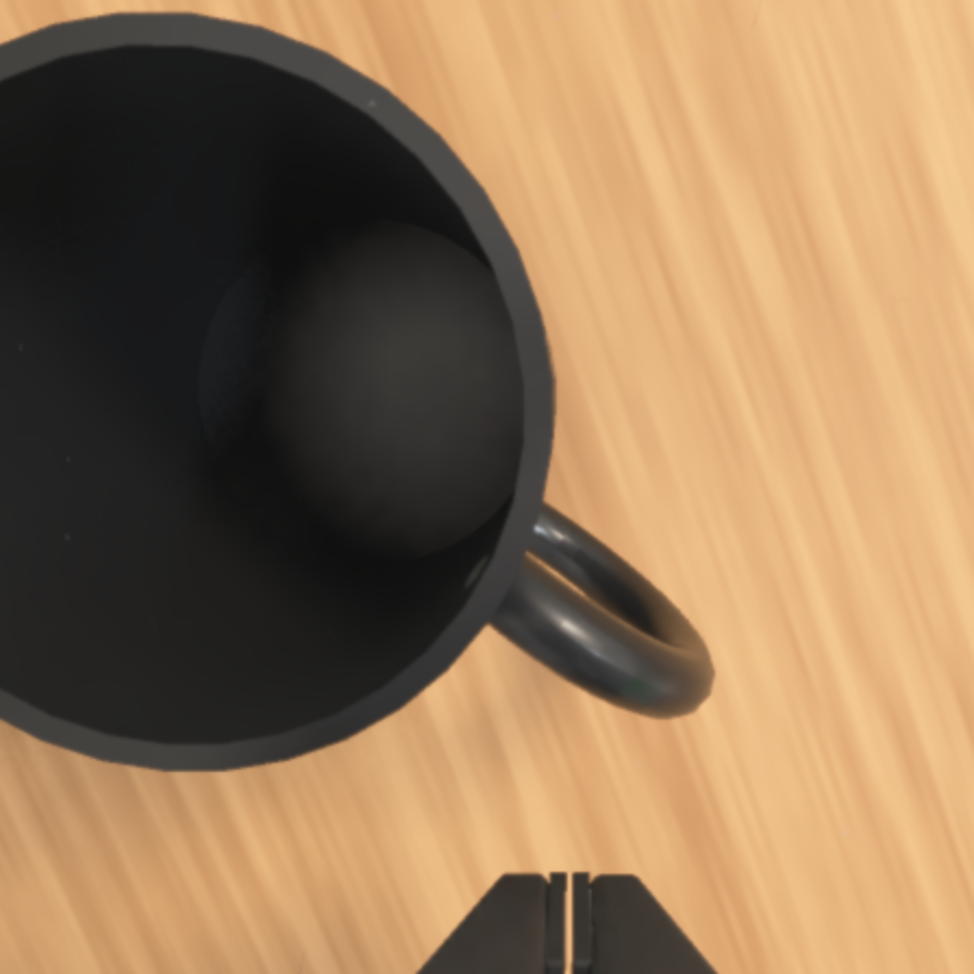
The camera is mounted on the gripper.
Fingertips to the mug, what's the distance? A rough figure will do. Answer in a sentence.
The separation between the fingertips and the mug measures 125 mm.
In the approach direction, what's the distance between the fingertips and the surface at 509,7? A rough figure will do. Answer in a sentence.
The axial distance from the jaws to the surface at 509,7 is 84 mm.
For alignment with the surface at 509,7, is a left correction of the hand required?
yes
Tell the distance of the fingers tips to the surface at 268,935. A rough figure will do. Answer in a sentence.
The separation between the fingertips and the surface at 268,935 measures 120 mm.
